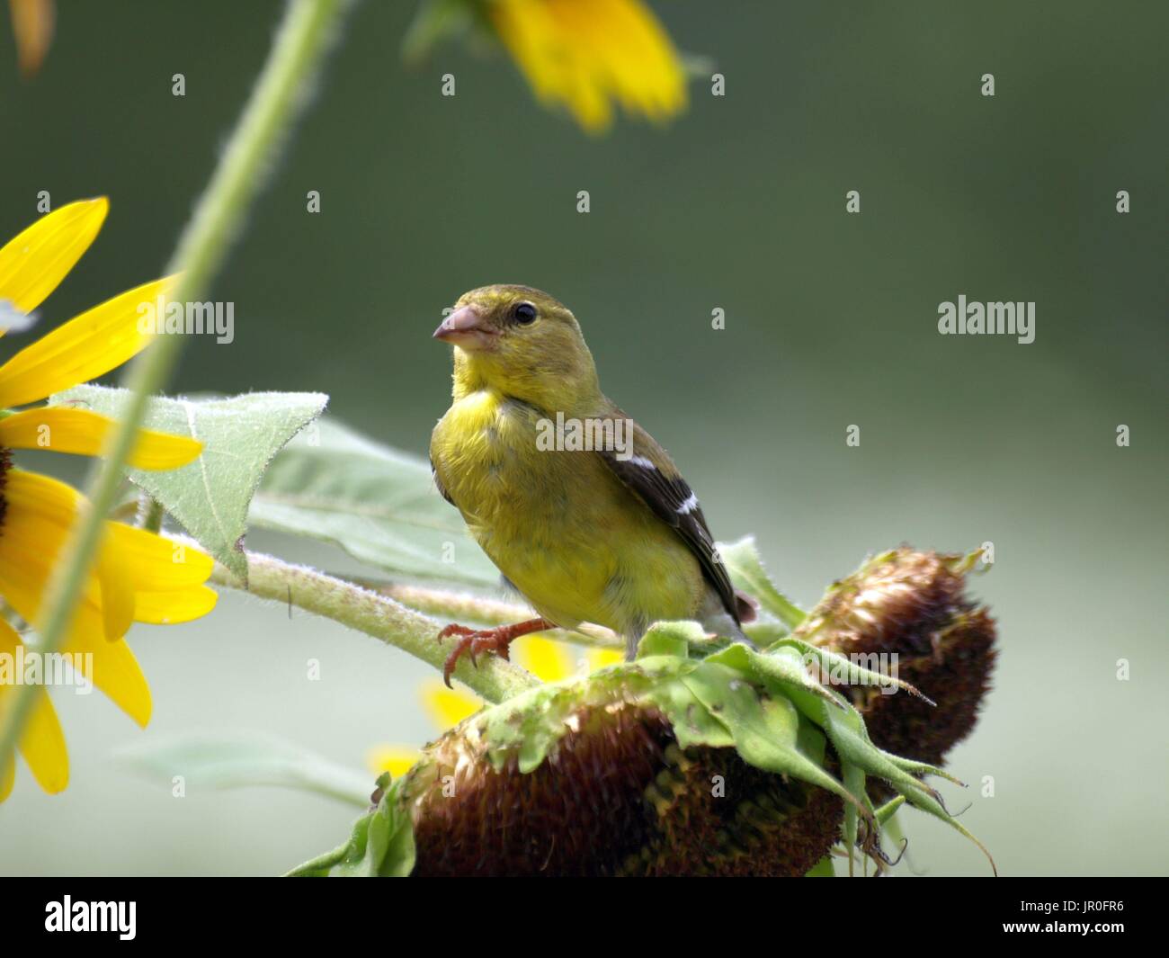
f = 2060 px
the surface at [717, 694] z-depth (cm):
30
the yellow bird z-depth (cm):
44
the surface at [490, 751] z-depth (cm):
29
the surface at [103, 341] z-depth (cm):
28
